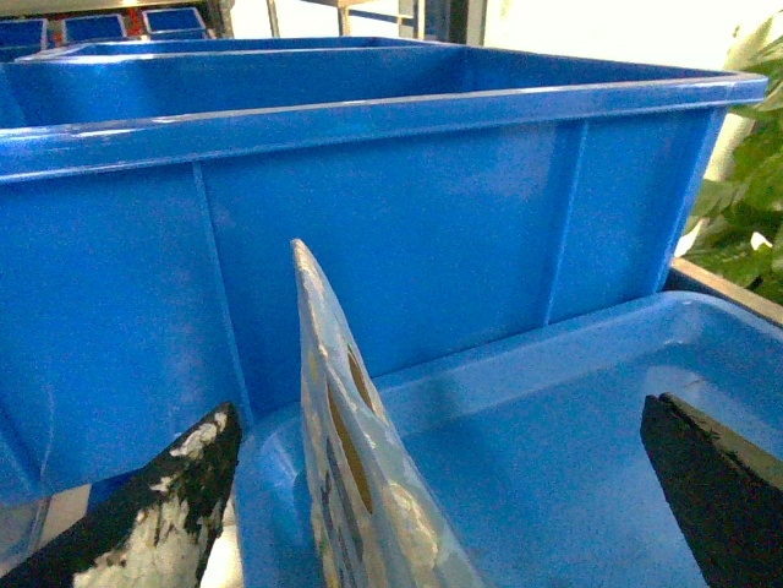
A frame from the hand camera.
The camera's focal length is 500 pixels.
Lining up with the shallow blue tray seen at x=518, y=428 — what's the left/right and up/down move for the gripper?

Right 2.4 inches, down 5.5 inches.

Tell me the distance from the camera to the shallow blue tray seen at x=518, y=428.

11.4 inches.

